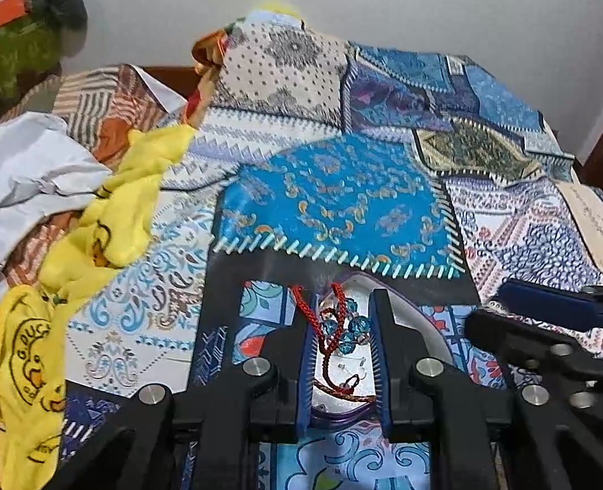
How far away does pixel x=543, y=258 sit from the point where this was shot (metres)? 0.256
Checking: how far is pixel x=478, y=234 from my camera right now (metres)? 0.322
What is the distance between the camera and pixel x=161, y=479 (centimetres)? 5.5
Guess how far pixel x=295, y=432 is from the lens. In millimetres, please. 70
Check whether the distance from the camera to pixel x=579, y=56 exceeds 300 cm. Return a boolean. False
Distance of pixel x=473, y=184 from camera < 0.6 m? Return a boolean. True
